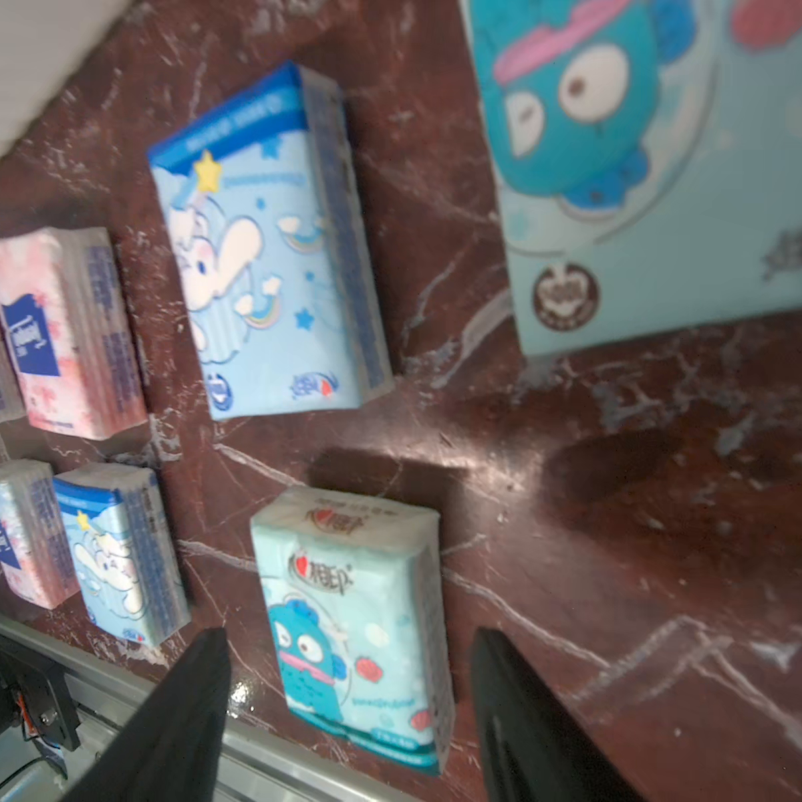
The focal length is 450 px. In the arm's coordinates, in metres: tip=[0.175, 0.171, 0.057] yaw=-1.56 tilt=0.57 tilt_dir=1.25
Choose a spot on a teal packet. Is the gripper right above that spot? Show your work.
Teal packet: at (340, 555)
Where the gripper would land: (401, 579)
Error right in the image ~ -0.017 m
Error up in the image ~ 0.001 m
Image right, in the arm's axes = (cos(yaw), sin(yaw)) = (cos(-1.56), sin(-1.56)) = (0.011, -1.000)
Image up, in the arm's axes = (-sin(yaw), cos(yaw)) = (1.000, 0.011)
Move = error right * image right + error up * image up = -0.017 * (0.011, -1.000) + 0.001 * (1.000, 0.011) = (0.001, 0.017) m
Target = tip + move = (0.175, 0.171) + (0.001, 0.017) = (0.176, 0.188) m
Length of the move = sqrt(0.001**2 + 0.017**2) = 0.017 m
Lined up (within 0.02 m)? 0.017 < 0.02, so yes
